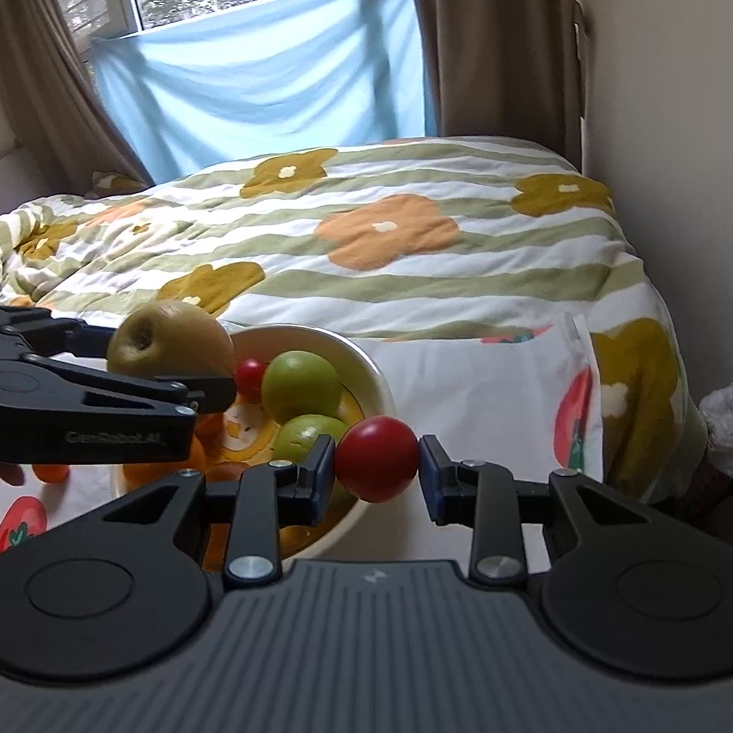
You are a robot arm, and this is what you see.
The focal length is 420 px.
1. From the camera's view, compared with the bowl at (368, 365), is the fruit-print cloth at (481, 388) right or left?
Right.
2. is the red fruit at (376, 459) too wide for a gripper opening of 6 centimetres?
Nope.
3. When the bowl at (368, 365) is moved over to the red fruit at (376, 459), does it end up farther from the camera or closer to it?
Closer.
4. Which is it for the red fruit at (376, 459) to reach the fruit-print cloth at (481, 388): farther from the camera, or closer to it?
Farther.
